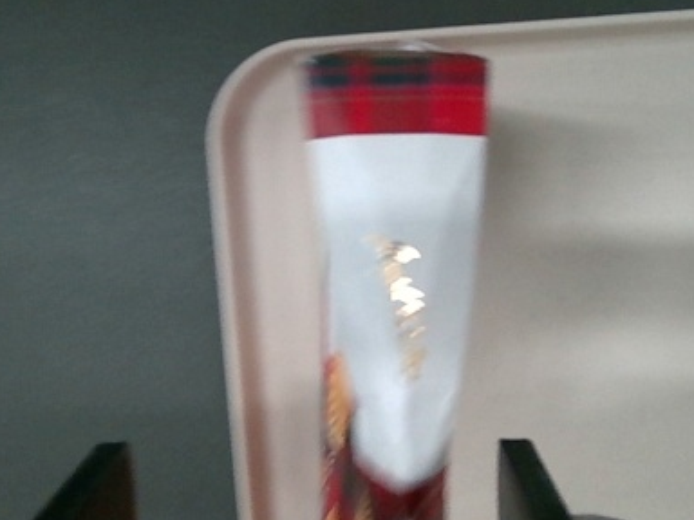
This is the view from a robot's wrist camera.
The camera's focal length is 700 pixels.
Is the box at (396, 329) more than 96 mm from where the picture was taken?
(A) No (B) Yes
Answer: B
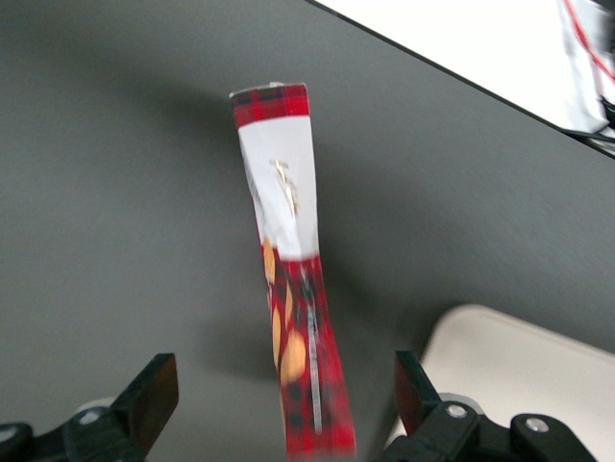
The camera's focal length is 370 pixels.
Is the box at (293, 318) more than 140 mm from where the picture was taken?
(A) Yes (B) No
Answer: A
